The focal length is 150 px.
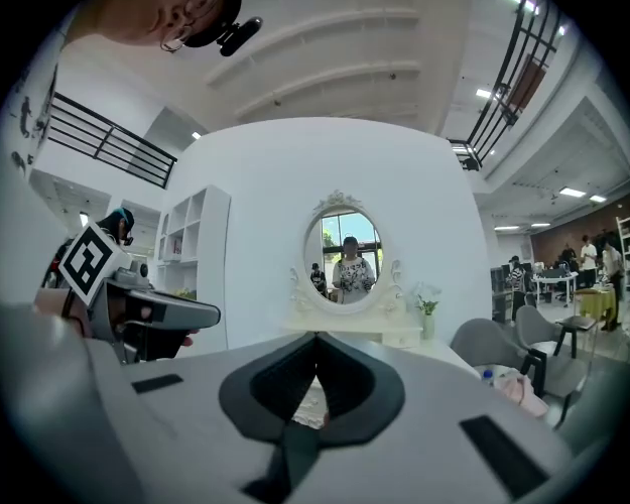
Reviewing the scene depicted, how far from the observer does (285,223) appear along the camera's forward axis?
3.254 ft

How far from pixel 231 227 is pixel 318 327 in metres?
1.01

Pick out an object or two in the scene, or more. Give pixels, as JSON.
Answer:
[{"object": "oval mirror", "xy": [345, 248]}]

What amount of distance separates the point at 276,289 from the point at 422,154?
1.32 metres

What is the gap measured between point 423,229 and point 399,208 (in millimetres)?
181

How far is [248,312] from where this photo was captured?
1.00m

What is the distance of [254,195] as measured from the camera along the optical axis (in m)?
1.13

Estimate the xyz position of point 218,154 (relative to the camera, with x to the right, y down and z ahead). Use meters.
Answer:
(-1.126, -1.140, 1.436)

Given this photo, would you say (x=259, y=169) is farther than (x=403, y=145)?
Yes

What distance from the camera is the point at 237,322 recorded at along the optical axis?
102.3 centimetres

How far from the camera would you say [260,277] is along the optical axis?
100.1 cm

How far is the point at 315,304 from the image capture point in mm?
846

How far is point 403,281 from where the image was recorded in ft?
2.40

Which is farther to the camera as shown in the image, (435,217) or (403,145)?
(403,145)

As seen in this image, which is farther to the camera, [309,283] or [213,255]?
[213,255]

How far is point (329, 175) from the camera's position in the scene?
94.2 centimetres

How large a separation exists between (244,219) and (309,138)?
0.82 m

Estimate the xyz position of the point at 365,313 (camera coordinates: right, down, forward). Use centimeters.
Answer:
(26.9, 33.0, 75.6)
